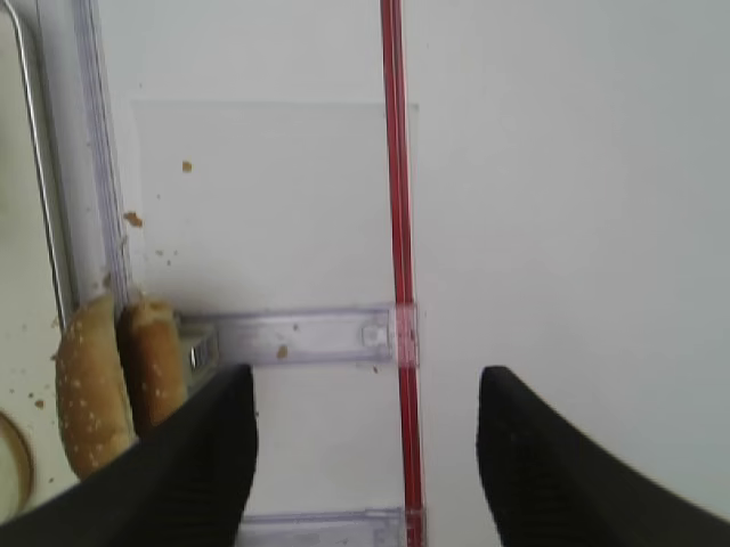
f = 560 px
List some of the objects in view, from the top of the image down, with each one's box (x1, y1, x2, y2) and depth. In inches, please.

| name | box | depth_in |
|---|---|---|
| beige tray | [0, 0, 74, 507] | 12.7 |
| clear plastic strip | [73, 0, 130, 305] | 11.8 |
| brown crumb | [123, 211, 144, 228] | 12.4 |
| brown bread bun | [56, 294, 135, 479] | 9.0 |
| brown bread bun | [117, 299, 187, 438] | 9.7 |
| clear plastic strip | [182, 304, 417, 367] | 12.7 |
| beige round plate | [0, 413, 33, 524] | 12.9 |

